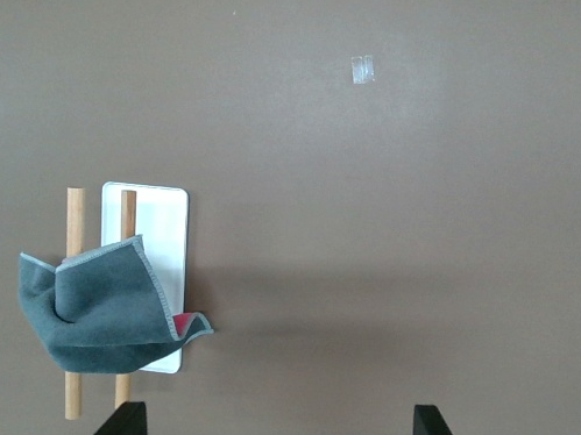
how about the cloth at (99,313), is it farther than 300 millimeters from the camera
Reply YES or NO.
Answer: YES.
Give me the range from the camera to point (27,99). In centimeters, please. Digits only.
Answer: 58
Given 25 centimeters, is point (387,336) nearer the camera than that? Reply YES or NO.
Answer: NO.
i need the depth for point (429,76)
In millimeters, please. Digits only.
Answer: 528
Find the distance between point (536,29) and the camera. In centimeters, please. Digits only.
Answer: 51
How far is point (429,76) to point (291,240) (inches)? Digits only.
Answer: 10
